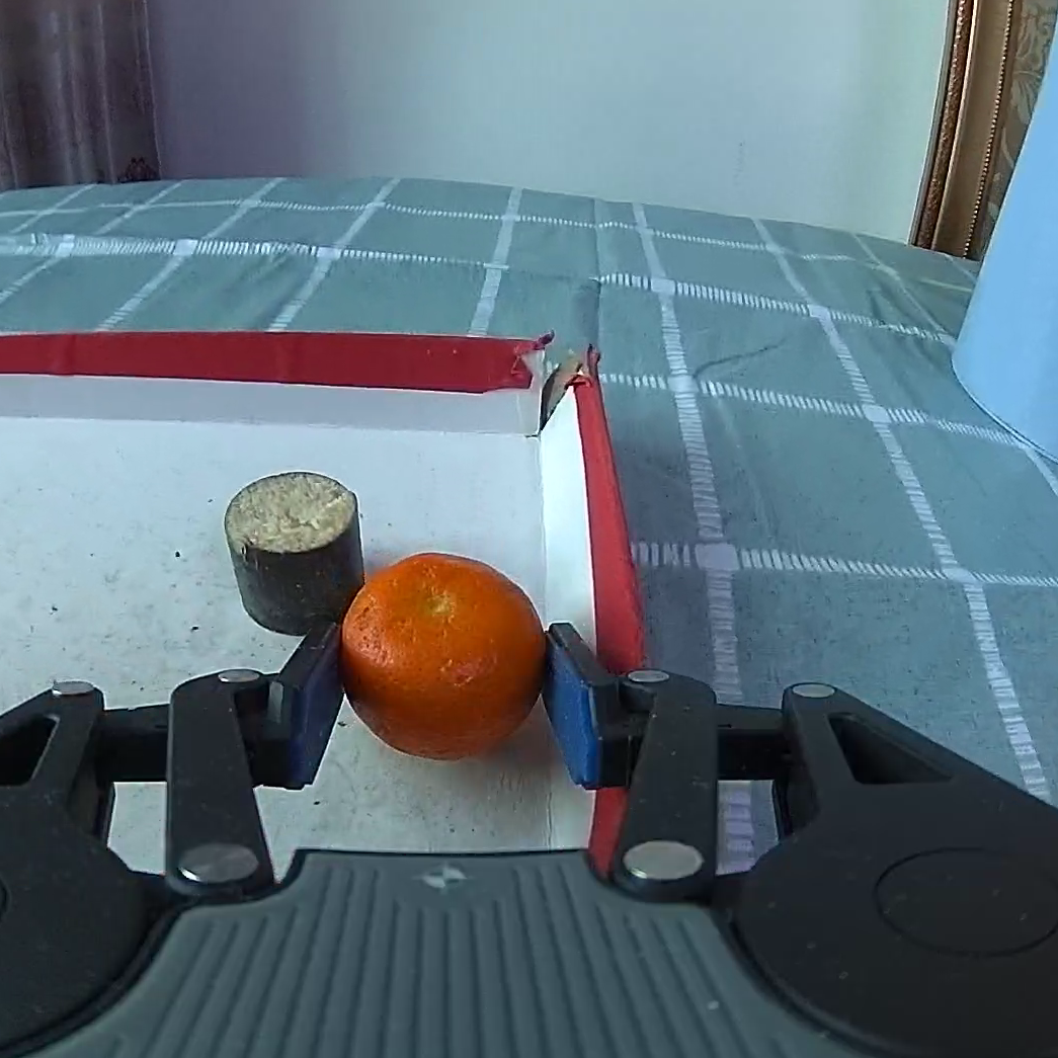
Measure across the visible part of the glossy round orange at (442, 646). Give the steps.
Actual size: about 3.6 cm
Opposite edges: (442, 554), (442, 758)
Size in the image = 758 - 554 = 204 px
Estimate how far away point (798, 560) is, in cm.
21.4
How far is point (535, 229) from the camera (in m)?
0.455
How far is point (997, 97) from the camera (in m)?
0.585
